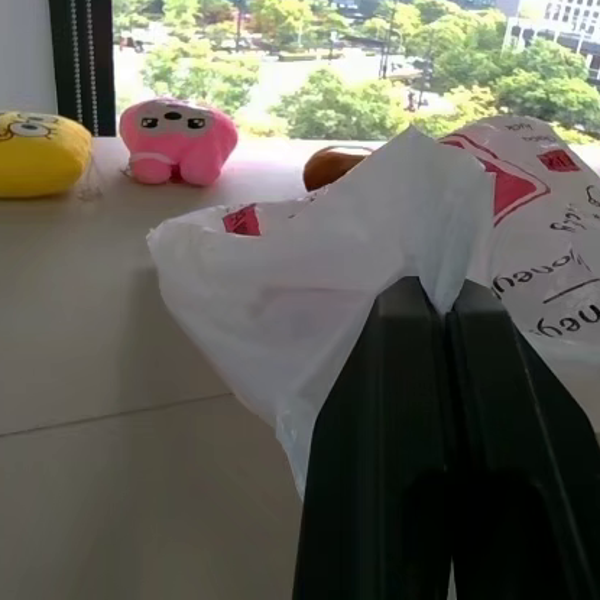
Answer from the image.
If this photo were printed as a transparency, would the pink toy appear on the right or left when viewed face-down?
right
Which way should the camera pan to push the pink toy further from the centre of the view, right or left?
right
